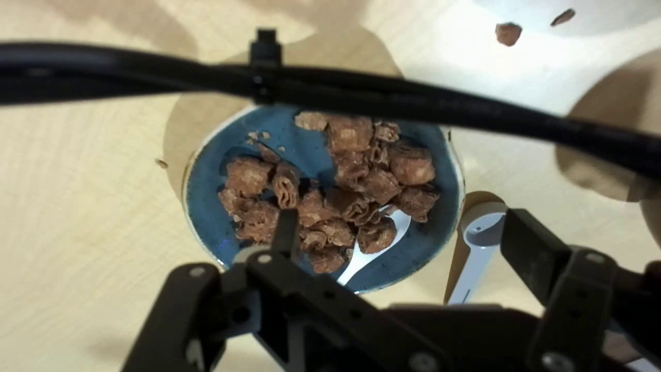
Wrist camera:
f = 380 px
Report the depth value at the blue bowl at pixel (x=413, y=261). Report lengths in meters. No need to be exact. The blue bowl at pixel (x=413, y=261) sits 0.30 m from the camera.
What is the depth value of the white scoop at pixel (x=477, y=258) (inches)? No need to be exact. The depth of the white scoop at pixel (x=477, y=258) is 13 in.
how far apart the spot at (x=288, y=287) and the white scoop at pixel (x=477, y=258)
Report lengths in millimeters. Between the spot at (x=288, y=287) and the white scoop at pixel (x=477, y=258), the distance is 275 mm.
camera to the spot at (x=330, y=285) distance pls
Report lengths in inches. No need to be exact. Seen from the camera, the spot at (x=330, y=285) lies at a depth of 4 in.
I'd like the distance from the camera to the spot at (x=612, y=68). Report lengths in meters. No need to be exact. The distance from the camera to the spot at (x=612, y=68) is 0.24 m.
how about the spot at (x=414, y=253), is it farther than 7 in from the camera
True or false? True
